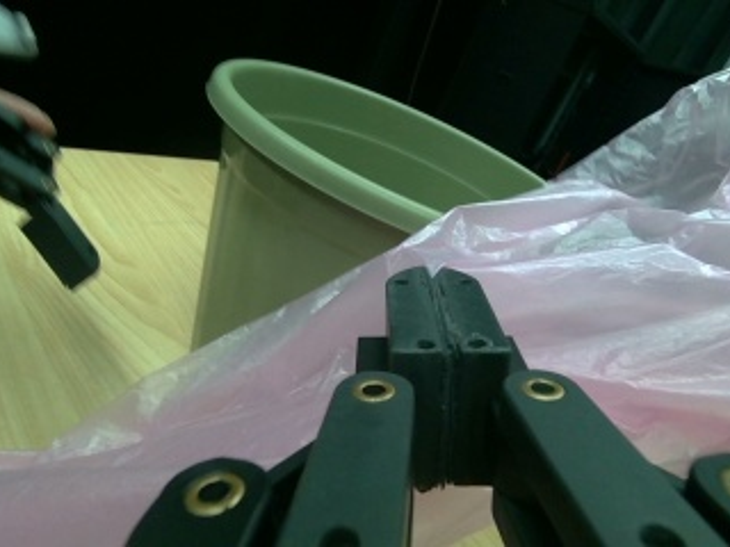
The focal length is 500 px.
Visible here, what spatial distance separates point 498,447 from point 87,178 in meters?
0.54

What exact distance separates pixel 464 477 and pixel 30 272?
1.280 ft

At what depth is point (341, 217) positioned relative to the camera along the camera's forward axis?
0.638 feet

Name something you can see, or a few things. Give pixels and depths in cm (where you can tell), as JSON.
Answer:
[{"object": "bucket", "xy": [272, 217], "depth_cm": 21.0}, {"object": "pink film", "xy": [649, 286]}]

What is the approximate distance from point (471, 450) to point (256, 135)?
0.15 m

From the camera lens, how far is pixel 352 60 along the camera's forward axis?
1.44 meters

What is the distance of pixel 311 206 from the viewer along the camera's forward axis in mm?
197

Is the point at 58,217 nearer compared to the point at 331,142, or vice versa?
the point at 58,217

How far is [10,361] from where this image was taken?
0.989 ft

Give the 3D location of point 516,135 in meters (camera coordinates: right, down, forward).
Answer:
(0.545, -0.496, 1.753)

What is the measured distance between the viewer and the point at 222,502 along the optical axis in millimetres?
55

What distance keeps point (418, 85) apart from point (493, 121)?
1.053 feet

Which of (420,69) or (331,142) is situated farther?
(420,69)

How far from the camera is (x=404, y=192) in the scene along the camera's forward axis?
37.6 cm

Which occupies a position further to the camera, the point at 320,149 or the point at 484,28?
the point at 484,28

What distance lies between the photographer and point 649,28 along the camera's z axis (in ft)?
6.55

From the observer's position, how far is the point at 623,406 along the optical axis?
94 mm

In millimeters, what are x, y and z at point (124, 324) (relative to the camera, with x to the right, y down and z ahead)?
(-170, 36, 358)
